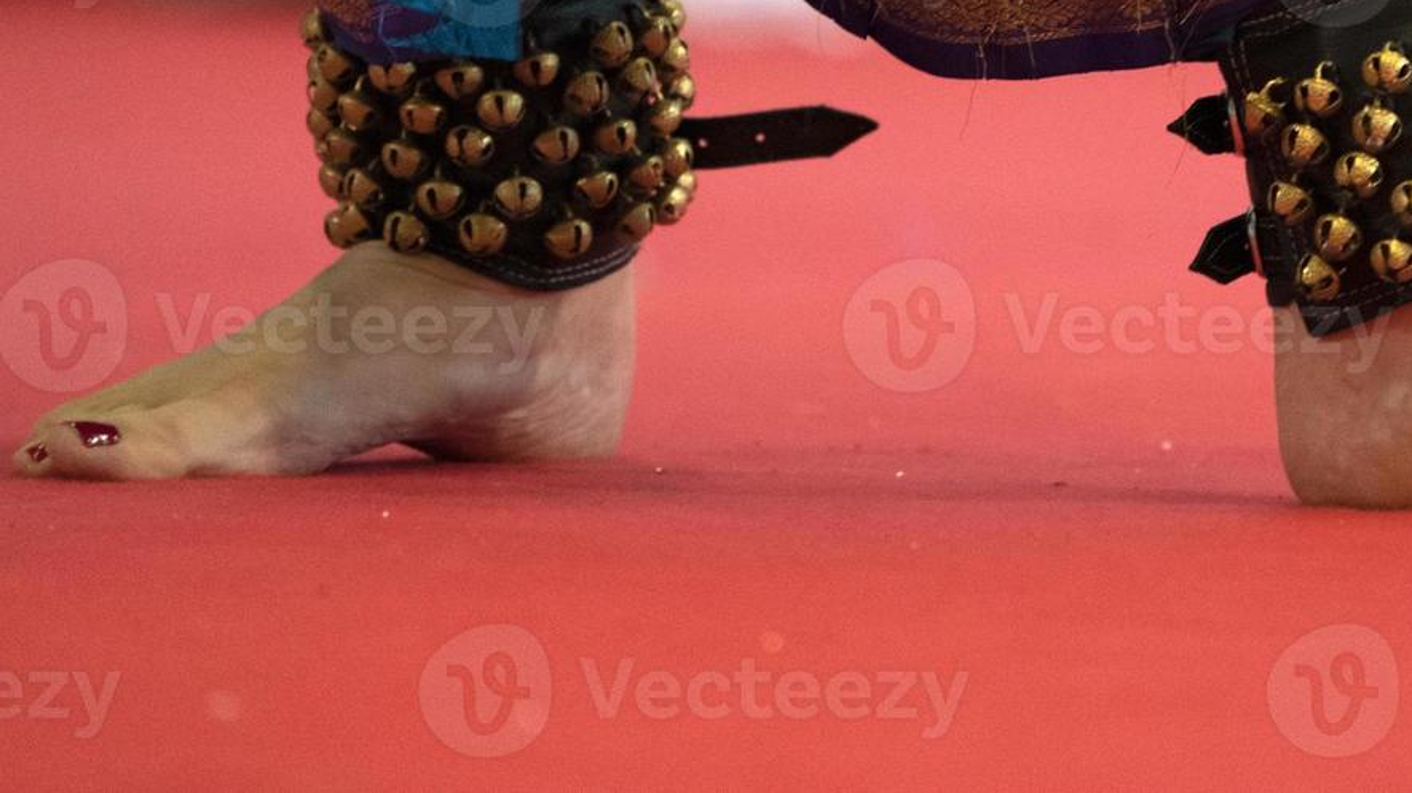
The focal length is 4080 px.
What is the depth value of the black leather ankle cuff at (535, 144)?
128.7 centimeters
